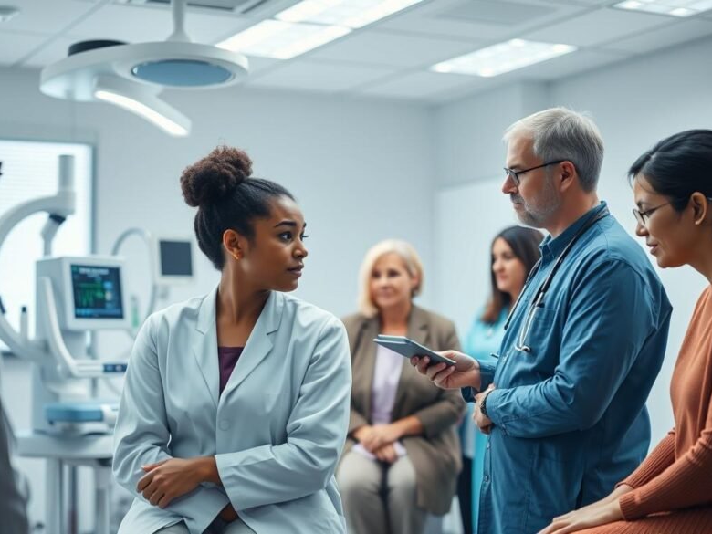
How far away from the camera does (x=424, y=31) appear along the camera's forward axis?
463 cm

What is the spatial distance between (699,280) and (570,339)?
3.05 meters

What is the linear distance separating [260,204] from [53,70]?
1.85 metres

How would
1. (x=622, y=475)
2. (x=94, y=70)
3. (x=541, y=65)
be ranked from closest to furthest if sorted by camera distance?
(x=622, y=475), (x=94, y=70), (x=541, y=65)

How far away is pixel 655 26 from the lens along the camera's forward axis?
4575mm

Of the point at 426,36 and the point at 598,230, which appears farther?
the point at 426,36

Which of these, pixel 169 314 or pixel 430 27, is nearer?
pixel 169 314

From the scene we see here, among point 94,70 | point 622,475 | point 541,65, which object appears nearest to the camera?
point 622,475

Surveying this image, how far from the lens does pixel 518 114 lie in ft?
18.6

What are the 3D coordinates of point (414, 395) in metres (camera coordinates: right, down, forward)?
(0.24, 0.53, 3.92)

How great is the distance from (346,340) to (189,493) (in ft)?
1.61

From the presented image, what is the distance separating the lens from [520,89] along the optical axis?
570cm

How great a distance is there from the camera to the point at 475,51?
5058 millimetres

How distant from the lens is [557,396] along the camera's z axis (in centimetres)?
191

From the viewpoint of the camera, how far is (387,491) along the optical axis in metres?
3.84

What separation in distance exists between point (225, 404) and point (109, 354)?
3536 mm

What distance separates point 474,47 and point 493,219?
1271 mm

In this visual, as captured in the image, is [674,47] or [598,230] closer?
[598,230]

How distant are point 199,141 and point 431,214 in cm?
170

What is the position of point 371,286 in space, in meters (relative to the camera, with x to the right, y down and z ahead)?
(0.07, 0.08, 4.18)

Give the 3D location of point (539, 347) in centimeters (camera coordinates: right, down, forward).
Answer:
(39, 17, 205)

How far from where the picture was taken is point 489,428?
211 centimetres

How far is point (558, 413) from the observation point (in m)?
1.91
